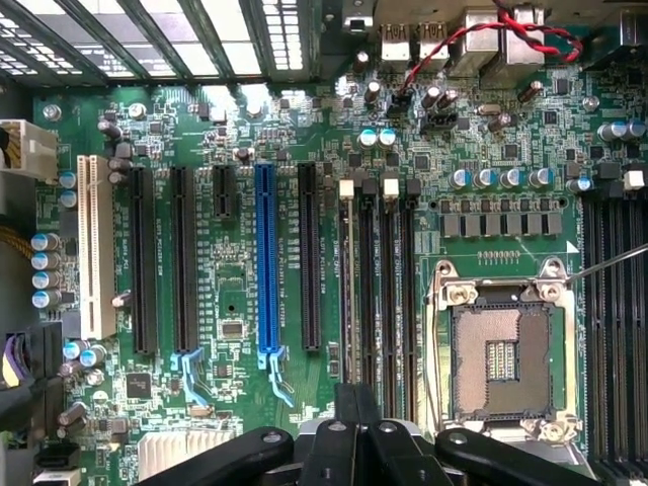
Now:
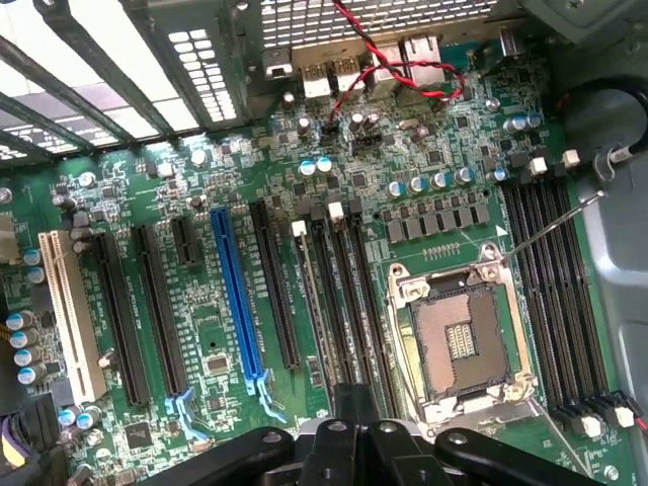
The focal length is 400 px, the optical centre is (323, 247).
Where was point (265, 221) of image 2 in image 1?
[312, 186]
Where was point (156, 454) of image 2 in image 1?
[152, 409]
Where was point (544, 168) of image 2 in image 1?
[640, 184]
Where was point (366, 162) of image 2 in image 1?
[432, 144]
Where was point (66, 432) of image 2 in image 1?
[67, 365]
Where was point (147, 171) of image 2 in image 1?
[199, 113]
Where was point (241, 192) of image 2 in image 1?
[292, 152]
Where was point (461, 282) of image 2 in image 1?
[514, 296]
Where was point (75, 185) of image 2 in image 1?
[124, 115]
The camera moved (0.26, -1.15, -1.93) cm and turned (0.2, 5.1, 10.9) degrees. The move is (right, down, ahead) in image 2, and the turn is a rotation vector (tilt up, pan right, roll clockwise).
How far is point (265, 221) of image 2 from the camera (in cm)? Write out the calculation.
Match in image 1: (312, 186)
Lens distortion: small
Corrected for the turn = (312, 186) rotated by (-0.2, -5.1, -10.9) degrees = (265, 194)
Parallax in y = 194 - 221 = -27 px
Pixels from centre = 194 - 247 = -53 px
Depth = (focal length * move down - pixels from centre * move ahead) / parallax = (400 * (-1.15) - (-53) * (-1.93)) / (-27) = (-460 - 102.29) / (-27) = -562.29 / (-27) = 20.8 cm
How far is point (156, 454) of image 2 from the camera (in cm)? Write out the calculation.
Match in image 1: (152, 409)
Lens distortion: small
Corrected for the turn = (152, 409) rotated by (-0.2, -5.1, -10.9) degrees = (144, 451)
Parallax in x = 144 - 156 = -12 px
Pixels from centre = 144 - 323 = -179 px
Depth = (focal length * move right - pixels from centre * move ahead) / parallax = (400 * 0.26 - (-179) * (-1.93)) / (-12) = (104 - 345.47) / (-12) = -241.47 / (-12) = 20.1 cm
